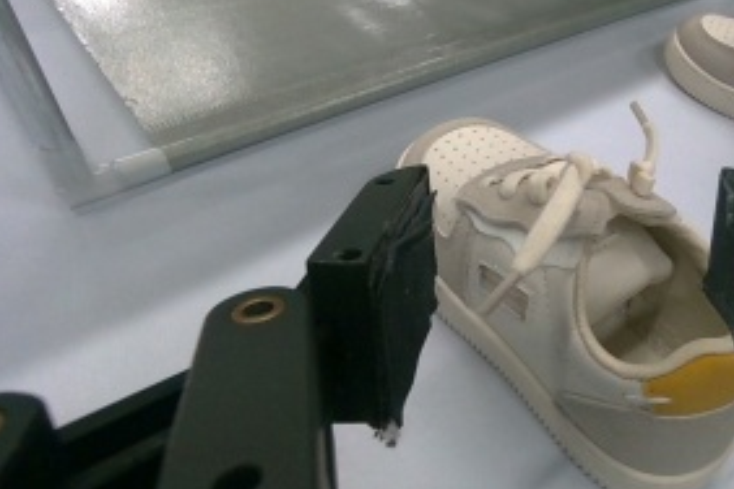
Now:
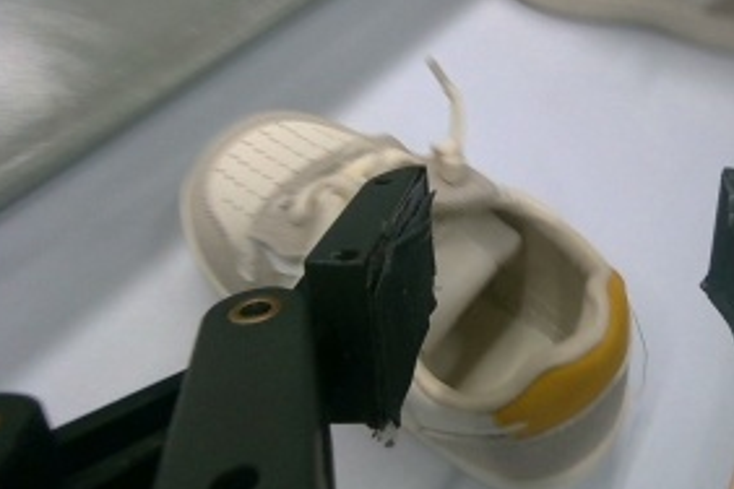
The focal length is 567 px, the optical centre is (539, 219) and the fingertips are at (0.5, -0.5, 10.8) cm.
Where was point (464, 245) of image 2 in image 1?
[627, 254]
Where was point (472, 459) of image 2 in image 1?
[597, 435]
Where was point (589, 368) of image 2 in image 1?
out of view
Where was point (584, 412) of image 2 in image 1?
[717, 411]
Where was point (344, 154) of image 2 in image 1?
[545, 159]
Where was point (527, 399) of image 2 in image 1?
[677, 376]
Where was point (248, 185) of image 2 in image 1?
[458, 165]
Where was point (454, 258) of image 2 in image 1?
[617, 263]
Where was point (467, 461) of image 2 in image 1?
[589, 439]
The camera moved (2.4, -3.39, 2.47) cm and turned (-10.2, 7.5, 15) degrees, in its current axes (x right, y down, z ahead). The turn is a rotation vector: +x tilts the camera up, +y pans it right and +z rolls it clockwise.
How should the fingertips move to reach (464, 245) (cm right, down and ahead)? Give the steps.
Same point in image 1: (627, 254)
Lens distortion: small
Corrected for the turn = (627, 254) rotated by (10.2, -7.5, -15) degrees = (546, 140)
Disparity in y = 140 − 245 = -105 px
Pixels from centre = 140 − 219 = -79 px
Depth = (focal length × move down − pixels from centre × move ahead) ÷ disparity = (567 × (-3.39) − (-79) × 2.47) ÷ (-105) = (-1922.13 − (-195.13)) ÷ (-105) = -1727 ÷ (-105) = 16.4 cm
Right of the camera = (x − centre x) × depth ÷ focal length = (464 − 539) × 16.4 ÷ 567 = -2.2 cm
Down from the camera = (y − centre y) × depth ÷ focal length = (245 − 219) × 16.4 ÷ 567 = 0.8 cm
From the fingertips = (right, down, depth) − fingertips = (-2.2, 0.8, 16.4) − (0.5, -0.5, 10.8) = (-2.7, 1.3, 5.6) cm
Between the fingers? no
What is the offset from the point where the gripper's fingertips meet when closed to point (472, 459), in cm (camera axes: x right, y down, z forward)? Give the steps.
Same point in image 1: (597, 435)
Lens distortion: small
Corrected for the turn = (597, 435) rotated by (10.2, -7.5, -15) degrees = (560, 314)
Disparity in y = 314 − 459 = -145 px
Pixels from centre = 314 − 219 = 95 px
Depth = (focal length × move down − pixels from centre × move ahead) ÷ disparity = (567 × (-3.39) − 95 × 2.47) ÷ (-145) = (-1922.13 − 234.65) ÷ (-145) = -2156.78 ÷ (-145) = 14.9 cm
Right of the camera = (x − centre x) × depth ÷ focal length = (472 − 539) × 14.9 ÷ 567 = -1.8 cm
Down from the camera = (y − centre y) × depth ÷ focal length = (459 − 219) × 14.9 ÷ 567 = 6.3 cm
From the fingertips = (right, down, depth) − fingertips = (-1.8, 6.3, 14.9) − (0.5, -0.5, 10.8) = (-2.3, 6.8, 4.1) cm
Between the fingers? no
